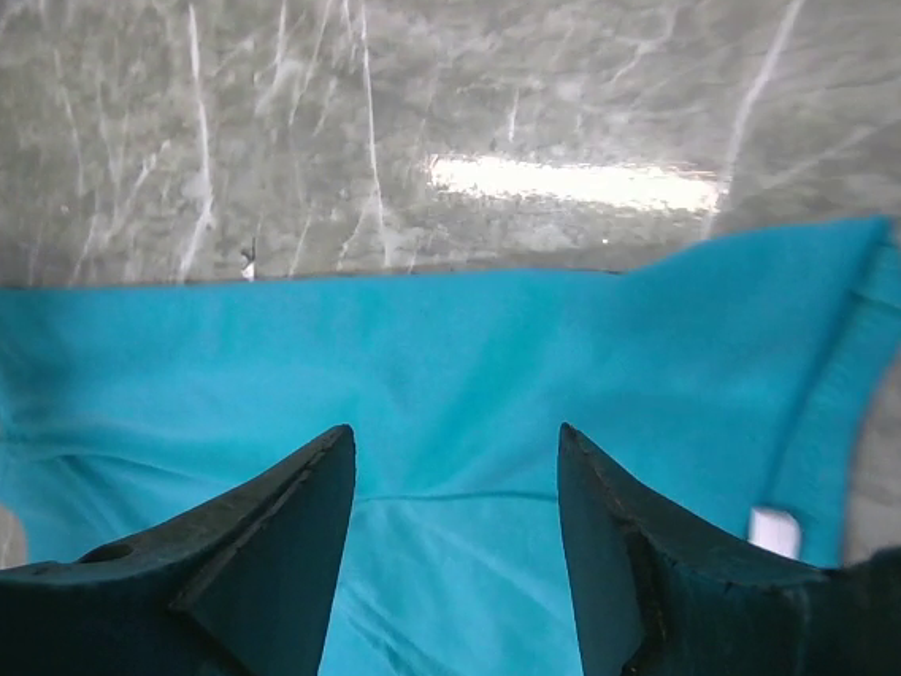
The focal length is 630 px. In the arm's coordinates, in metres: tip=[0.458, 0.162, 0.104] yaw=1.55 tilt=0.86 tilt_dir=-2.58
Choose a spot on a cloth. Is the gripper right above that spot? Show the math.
Cloth: at (448, 397)
Spot straight below the gripper: (587, 381)
Gap right in the image ≈ -0.060 m
Gap up in the image ≈ -0.013 m
Image right, in the arm's axes = (cos(yaw), sin(yaw)) = (cos(1.55), sin(1.55)) = (0.021, 1.000)
Image up, in the arm's axes = (-sin(yaw), cos(yaw)) = (-1.000, 0.021)
Move = gap right × image right + gap up × image up = -0.060 × (0.021, 1.000) + (-0.013) × (-1.000, 0.021) = (0.012, -0.060) m
Target = tip + move = (0.458, 0.162) + (0.012, -0.060) = (0.470, 0.102) m
Length of the move = √(0.012² + (-0.060)²) = 0.061 m
Lined up (within 0.02 m)? 0.061 ≥ 0.02, so no
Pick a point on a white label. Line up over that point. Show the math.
White label: at (774, 530)
Spot straight below the gripper: (587, 381)
Gap right in the image ≈ 0.062 m
Gap up in the image ≈ -0.040 m
Image right, in the arm's axes = (cos(yaw), sin(yaw)) = (cos(1.55), sin(1.55)) = (0.021, 1.000)
Image up, in the arm's axes = (-sin(yaw), cos(yaw)) = (-1.000, 0.021)
Move = gap right × image right + gap up × image up = 0.062 × (0.021, 1.000) + (-0.040) × (-1.000, 0.021) = (0.041, 0.061) m
Target = tip + move = (0.458, 0.162) + (0.041, 0.061) = (0.499, 0.223) m
Length of the move = √(0.041² + 0.061²) = 0.073 m
Lined up already (within 0.02 m)? 0.073 ≥ 0.02, so no
